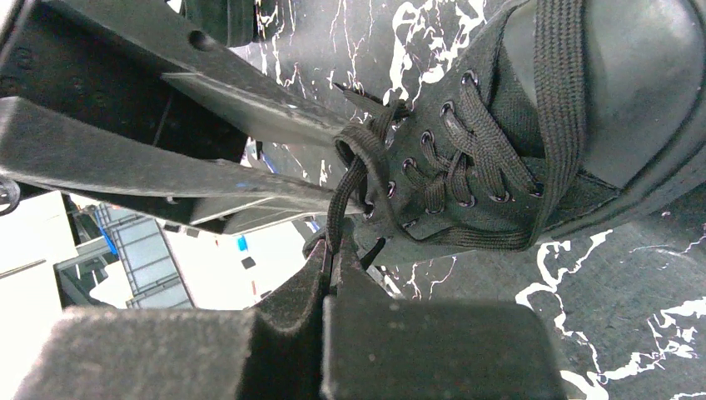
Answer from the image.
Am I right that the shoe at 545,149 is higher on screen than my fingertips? Yes.
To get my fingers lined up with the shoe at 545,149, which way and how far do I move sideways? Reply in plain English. To line the gripper up with the shoe at 545,149, it needs to move 6.7 centimetres to the right.
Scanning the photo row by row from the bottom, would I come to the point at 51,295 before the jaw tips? Yes.
